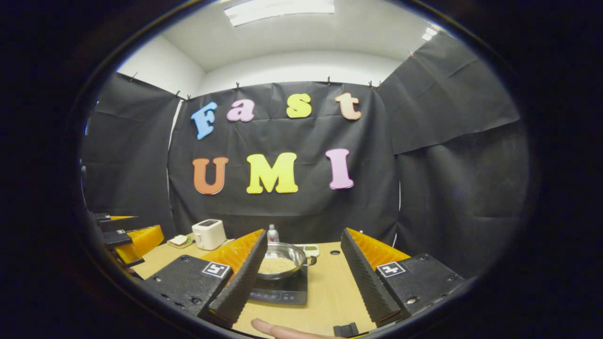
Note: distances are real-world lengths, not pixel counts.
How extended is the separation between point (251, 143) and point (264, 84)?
0.700 m

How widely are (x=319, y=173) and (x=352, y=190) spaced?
264 mm

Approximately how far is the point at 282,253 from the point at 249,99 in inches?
51.96

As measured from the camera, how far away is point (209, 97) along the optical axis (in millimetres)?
1126

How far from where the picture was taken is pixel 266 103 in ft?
3.679

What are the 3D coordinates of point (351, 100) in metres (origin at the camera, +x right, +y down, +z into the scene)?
(0.419, -0.703, 1.099)

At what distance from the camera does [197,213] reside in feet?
3.139

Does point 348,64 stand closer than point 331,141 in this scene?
No

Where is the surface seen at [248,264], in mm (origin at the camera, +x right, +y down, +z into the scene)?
(-39, 74, 83)

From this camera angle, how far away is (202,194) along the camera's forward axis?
0.984 meters

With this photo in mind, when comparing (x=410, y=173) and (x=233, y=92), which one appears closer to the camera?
(x=410, y=173)

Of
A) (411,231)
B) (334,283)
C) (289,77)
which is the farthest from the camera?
(289,77)

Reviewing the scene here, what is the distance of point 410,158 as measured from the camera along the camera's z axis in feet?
2.586

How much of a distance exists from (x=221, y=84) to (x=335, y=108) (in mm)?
1556

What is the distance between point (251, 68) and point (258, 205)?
186.3 centimetres

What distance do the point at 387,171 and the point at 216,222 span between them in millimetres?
1217

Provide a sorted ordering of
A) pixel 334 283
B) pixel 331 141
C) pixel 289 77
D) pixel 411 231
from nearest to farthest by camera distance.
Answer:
pixel 334 283
pixel 411 231
pixel 331 141
pixel 289 77

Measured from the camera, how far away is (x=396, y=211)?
90.8cm

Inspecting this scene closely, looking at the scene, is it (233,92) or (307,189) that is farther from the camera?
(233,92)

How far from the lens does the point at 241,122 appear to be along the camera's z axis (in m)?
1.093

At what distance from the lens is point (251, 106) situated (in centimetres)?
111.2

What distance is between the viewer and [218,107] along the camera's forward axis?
111.3 centimetres

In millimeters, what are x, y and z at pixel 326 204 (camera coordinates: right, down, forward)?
(158, 236, 980)
